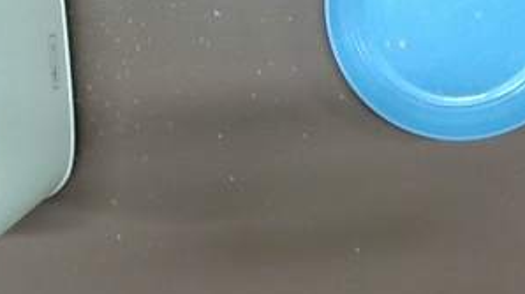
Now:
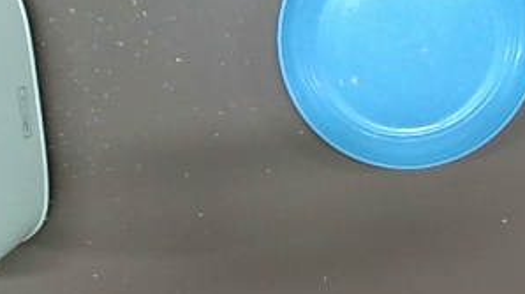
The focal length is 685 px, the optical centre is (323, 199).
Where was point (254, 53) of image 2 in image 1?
[297, 10]
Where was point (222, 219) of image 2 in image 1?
[254, 183]
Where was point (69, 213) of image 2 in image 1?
[94, 171]
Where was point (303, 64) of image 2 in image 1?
[350, 24]
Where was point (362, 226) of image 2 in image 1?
[398, 197]
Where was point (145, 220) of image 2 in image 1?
[173, 181]
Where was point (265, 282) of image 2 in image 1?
[294, 251]
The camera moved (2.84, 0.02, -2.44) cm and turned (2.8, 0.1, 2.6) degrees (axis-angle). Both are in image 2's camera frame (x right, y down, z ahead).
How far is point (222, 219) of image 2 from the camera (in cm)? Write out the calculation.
In image 1: (254, 183)
Lens distortion: small
With the camera's turn undone = (254, 183) rotated by (-2.8, -0.1, -2.6) degrees = (253, 220)
Disparity in x = 253 - 222 = 31 px
Pixels from centre = 253 - 323 = -70 px
Depth = (focal length · move right - pixels from centre · move ahead) / disparity = (685 · 2.84 - (-70) · (-2.44)) / 31 = (1945.4 - 170.8) / 31 = 1774.6 / 31 = 57.2 cm
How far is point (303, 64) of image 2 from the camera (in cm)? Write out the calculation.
In image 1: (350, 24)
Lens distortion: small
With the camera's turn undone = (350, 24) rotated by (-2.8, -0.1, -2.6) degrees = (341, 58)
Disparity in x = 341 - 303 = 38 px
Pixels from centre = 341 - 323 = 18 px
Depth = (focal length · move right - pixels from centre · move ahead) / disparity = (685 · 2.84 - 18 · (-2.44)) / 38 = (1945.4 - (-43.92)) / 38 = 1989.32 / 38 = 52.4 cm
